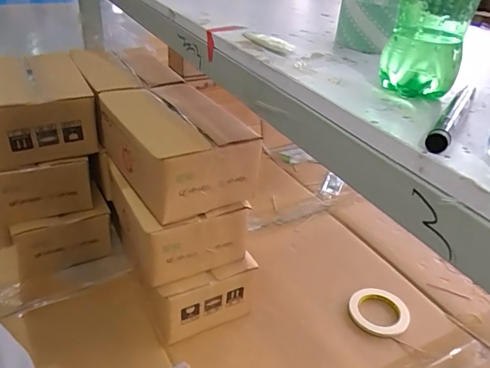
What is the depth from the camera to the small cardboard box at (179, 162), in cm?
74.5
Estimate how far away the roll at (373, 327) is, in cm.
83.5
